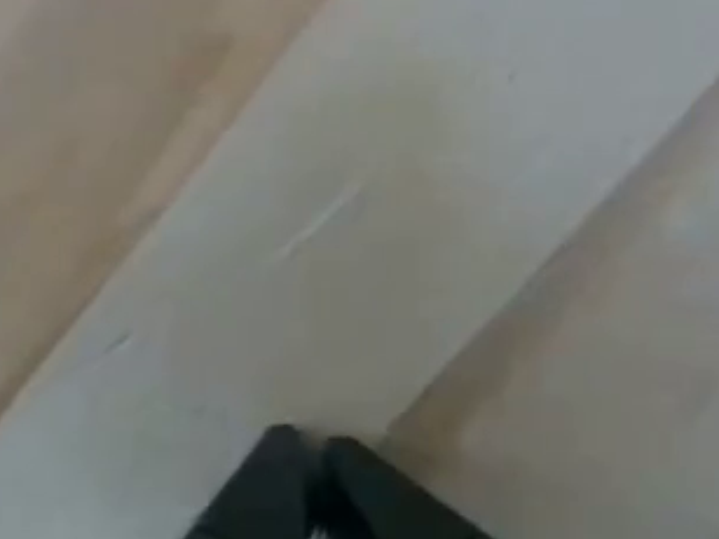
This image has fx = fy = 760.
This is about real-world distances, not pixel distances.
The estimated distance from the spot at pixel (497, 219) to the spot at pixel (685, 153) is 2.2 cm.
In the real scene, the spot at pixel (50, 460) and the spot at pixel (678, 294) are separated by 8.4 cm, point to point.
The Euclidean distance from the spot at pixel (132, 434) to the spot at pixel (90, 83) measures 4.6 cm.
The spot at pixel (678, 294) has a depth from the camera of 9.8 cm.
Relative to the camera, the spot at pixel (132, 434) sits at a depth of 9.9 cm.
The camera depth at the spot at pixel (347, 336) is 9.8 cm.
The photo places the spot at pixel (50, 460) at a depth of 9.9 cm.
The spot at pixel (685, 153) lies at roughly 9.6 cm from the camera.
